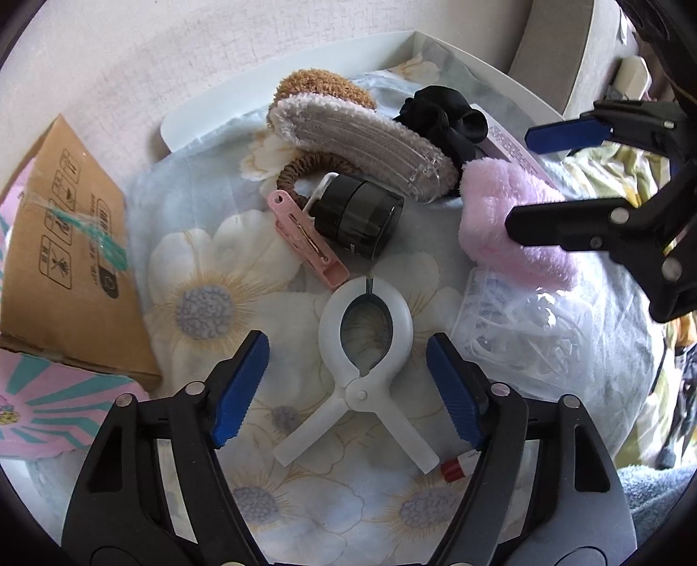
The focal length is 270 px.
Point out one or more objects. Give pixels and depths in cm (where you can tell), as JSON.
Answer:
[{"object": "white plastic clamp", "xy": [364, 370]}, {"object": "fluffy beige hair clip", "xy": [362, 135]}, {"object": "brown hair tie", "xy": [314, 167]}, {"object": "clear plastic bag", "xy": [523, 331]}, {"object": "pink hair clip", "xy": [305, 235], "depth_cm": 13.4}, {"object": "black scrunchie", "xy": [444, 117], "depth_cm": 13.4}]

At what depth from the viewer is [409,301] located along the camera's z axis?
0.430ft

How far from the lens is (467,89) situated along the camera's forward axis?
0.20 metres

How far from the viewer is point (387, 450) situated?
10.7 centimetres

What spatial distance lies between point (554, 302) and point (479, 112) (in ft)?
0.44

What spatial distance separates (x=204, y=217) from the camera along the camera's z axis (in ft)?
0.49

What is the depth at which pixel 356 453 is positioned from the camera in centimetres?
10.7

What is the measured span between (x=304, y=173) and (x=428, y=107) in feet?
0.30

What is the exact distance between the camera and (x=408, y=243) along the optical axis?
14.2 centimetres

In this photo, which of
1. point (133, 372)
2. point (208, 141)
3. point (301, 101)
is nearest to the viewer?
point (133, 372)

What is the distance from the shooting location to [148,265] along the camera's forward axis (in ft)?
0.45

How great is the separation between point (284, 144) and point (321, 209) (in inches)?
3.27

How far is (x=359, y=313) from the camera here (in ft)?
0.42

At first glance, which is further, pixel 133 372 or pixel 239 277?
pixel 239 277

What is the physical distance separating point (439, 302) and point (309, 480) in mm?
110

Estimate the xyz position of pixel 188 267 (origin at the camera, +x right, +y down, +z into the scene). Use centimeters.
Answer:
(-9.5, -0.8, 13.7)

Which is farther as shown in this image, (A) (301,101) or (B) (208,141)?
(B) (208,141)

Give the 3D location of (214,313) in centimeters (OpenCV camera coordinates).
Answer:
(-7.1, 1.8, 12.9)
